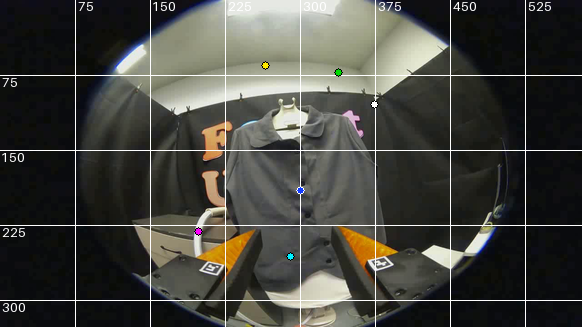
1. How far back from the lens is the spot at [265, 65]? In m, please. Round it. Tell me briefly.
The camera sees the spot at [265, 65] at a depth of 1.40m.
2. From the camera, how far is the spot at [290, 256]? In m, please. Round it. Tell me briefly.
In camera coordinates, the spot at [290, 256] has a depth of 0.34m.
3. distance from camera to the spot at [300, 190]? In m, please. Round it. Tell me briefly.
From where the picture was taken, the spot at [300, 190] is about 0.39m away.
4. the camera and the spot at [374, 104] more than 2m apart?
No
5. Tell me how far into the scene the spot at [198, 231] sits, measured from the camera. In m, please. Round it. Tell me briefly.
The camera sees the spot at [198, 231] at a depth of 0.35m.
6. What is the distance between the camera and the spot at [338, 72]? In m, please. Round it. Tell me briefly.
The camera is separated from the spot at [338, 72] by 1.51m.
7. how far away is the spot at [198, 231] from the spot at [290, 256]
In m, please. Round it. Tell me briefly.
The segment joining the spot at [290, 256] and the spot at [198, 231] has a length of 0.31m.
